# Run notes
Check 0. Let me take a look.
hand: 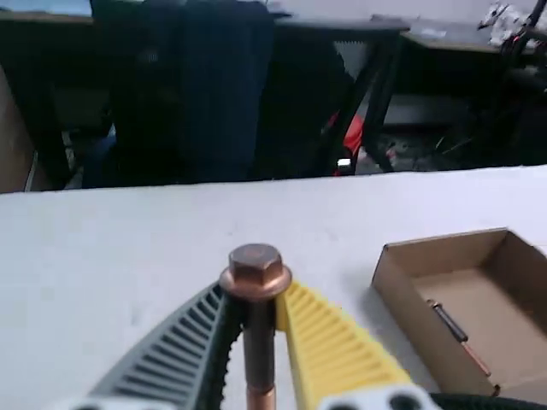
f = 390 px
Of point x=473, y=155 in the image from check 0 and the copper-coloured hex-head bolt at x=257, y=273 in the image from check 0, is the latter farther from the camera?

No.

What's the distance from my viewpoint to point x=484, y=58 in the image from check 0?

2312 millimetres.

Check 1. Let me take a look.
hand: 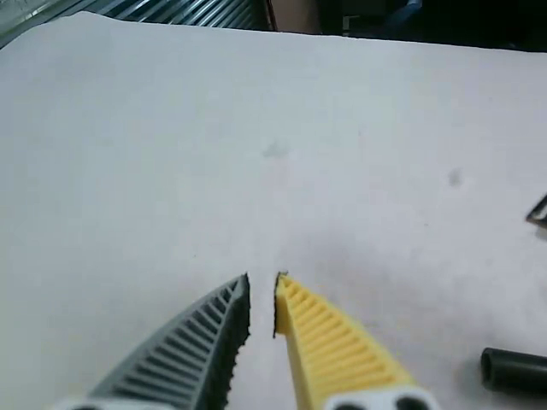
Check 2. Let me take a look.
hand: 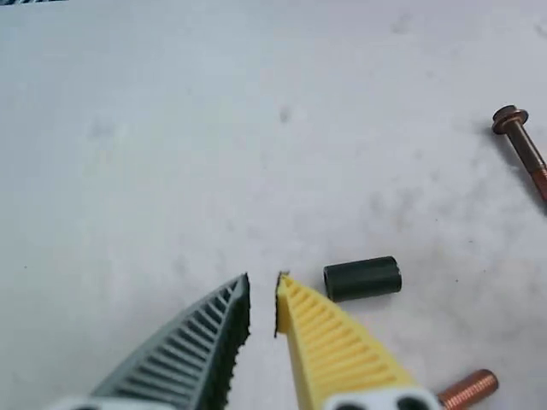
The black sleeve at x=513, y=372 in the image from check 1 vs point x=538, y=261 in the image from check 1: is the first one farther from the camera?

No.

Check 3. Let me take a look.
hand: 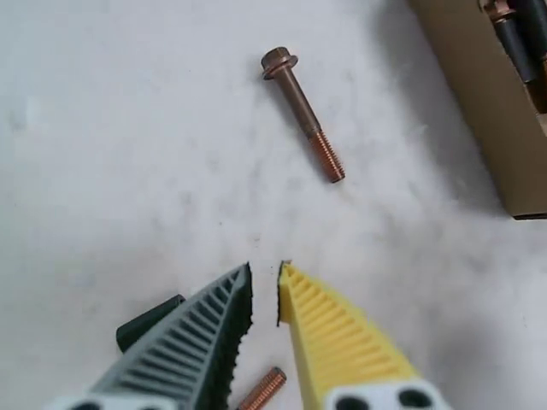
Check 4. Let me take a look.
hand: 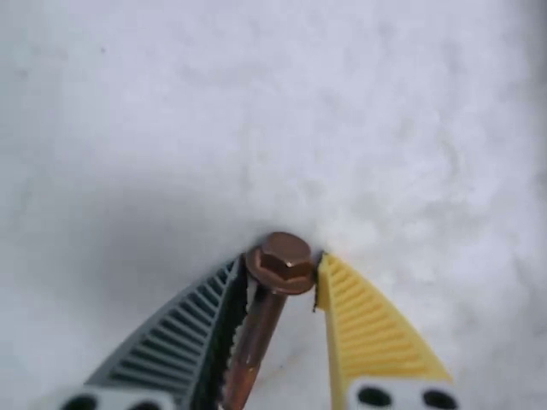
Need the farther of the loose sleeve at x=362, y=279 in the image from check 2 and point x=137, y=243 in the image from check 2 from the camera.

Point x=137, y=243 in the image from check 2.

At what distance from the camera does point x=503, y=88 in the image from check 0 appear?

2130 millimetres.

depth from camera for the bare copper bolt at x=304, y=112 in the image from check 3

206 millimetres.

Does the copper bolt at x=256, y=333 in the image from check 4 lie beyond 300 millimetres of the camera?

No.

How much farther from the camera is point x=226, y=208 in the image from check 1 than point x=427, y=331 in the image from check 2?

81 millimetres.

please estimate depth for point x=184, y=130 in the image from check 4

107 millimetres.

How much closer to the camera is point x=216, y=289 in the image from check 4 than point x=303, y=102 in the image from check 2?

153 millimetres.

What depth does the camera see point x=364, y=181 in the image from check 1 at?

261 millimetres.

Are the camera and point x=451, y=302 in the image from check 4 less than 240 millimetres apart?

Yes.

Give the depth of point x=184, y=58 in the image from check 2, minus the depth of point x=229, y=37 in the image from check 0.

-255 millimetres.

